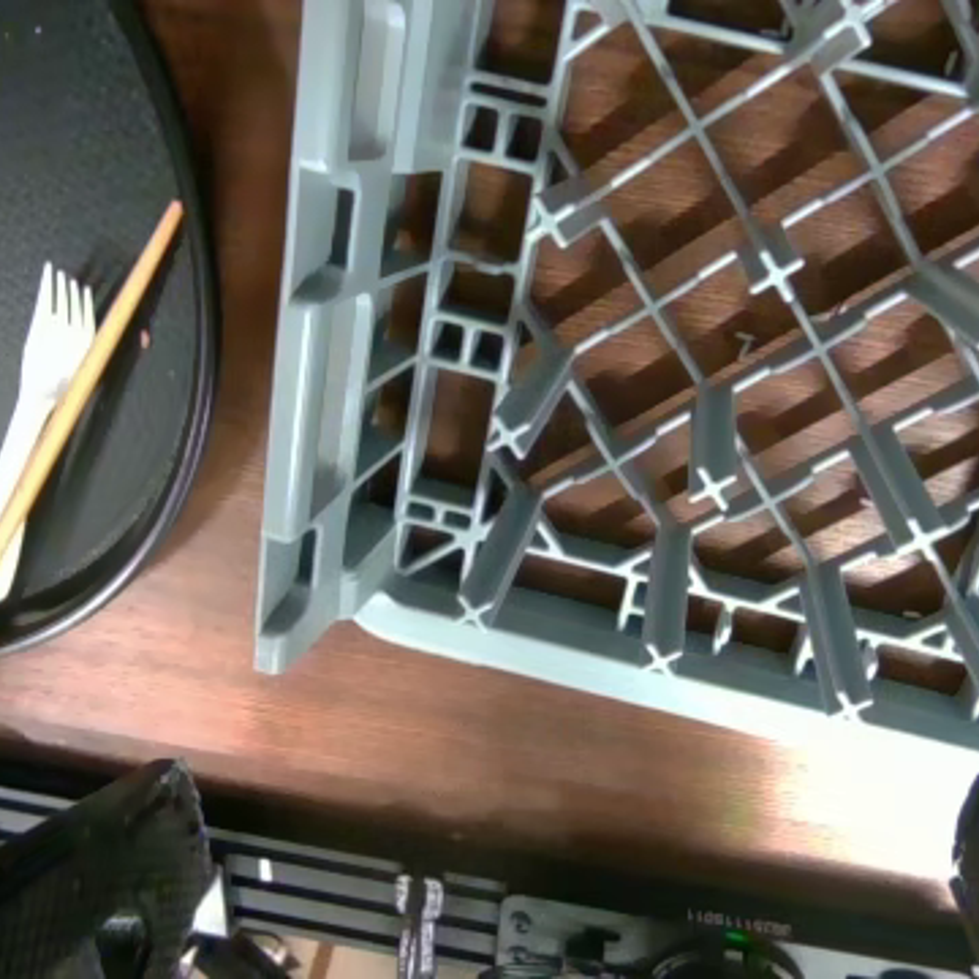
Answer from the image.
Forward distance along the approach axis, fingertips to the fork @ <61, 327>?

approx. 24.9 cm

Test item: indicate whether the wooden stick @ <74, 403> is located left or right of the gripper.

left

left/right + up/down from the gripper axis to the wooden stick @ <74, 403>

left by 19.0 cm, down by 3.6 cm

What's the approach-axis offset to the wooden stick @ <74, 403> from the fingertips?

approx. 23.6 cm

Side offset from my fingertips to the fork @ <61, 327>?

left by 19.6 cm

